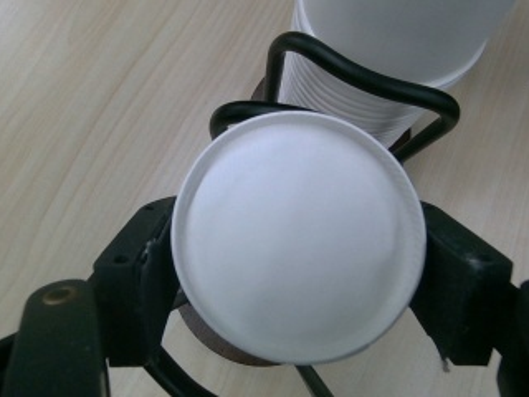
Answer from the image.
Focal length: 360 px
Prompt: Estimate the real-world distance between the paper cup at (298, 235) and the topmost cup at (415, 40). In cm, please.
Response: 7.6

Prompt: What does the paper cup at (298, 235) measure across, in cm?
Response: 5.4

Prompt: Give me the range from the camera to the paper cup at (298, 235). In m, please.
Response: 0.079

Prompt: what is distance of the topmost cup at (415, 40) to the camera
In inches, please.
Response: 4.3

